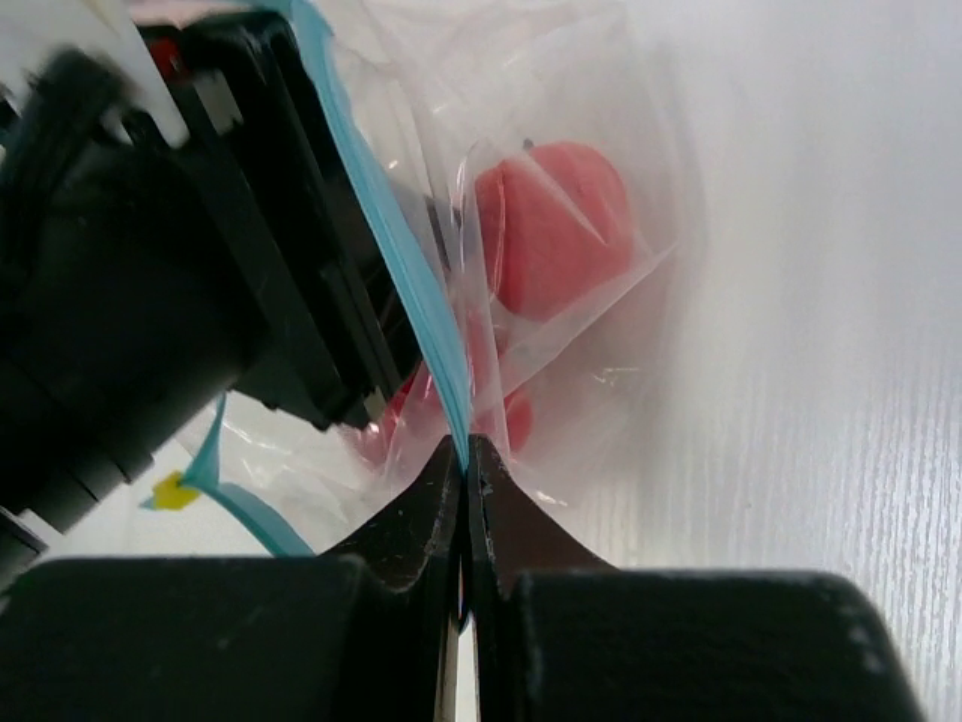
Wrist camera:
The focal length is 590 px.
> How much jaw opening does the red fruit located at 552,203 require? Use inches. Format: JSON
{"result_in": 2.5}
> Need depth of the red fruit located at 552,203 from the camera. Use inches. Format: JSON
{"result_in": 10.0}
